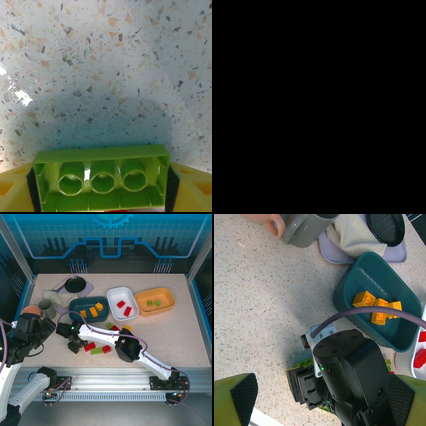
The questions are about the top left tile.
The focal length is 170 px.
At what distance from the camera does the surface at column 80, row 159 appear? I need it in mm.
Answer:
81
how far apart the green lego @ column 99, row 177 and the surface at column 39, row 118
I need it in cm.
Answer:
4.3
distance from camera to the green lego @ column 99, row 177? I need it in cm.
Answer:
8.9
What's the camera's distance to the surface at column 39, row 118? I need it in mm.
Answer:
85
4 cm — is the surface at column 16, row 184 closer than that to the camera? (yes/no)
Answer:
no
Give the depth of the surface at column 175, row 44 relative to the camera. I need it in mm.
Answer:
80
